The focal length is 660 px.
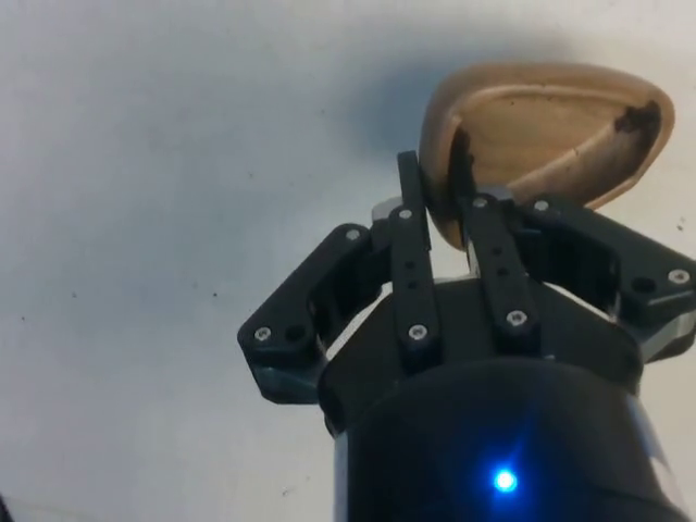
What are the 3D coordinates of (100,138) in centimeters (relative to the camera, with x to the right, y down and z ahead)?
(-11.7, -6.3, 31.2)

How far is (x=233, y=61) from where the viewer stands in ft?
0.938

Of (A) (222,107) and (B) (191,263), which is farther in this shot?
(B) (191,263)

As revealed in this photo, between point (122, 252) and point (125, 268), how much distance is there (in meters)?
0.011

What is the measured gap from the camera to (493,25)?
10.81 inches

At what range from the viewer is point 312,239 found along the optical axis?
35.3 centimetres

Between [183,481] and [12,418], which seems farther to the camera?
[183,481]

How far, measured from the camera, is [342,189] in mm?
331

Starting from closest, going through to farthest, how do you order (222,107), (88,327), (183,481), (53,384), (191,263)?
(222,107) → (191,263) → (88,327) → (53,384) → (183,481)

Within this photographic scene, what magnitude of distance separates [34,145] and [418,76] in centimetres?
18.2

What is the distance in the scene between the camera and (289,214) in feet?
1.120

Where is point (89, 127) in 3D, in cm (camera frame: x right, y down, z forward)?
(-12.0, -6.7, 30.8)

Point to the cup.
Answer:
(544, 136)

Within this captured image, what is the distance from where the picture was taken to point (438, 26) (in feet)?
0.902

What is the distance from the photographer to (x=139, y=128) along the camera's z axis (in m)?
0.308

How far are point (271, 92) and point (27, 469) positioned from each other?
1.235 feet

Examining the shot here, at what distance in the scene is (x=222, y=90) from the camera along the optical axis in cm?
29.5

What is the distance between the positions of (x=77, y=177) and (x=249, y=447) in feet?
0.804
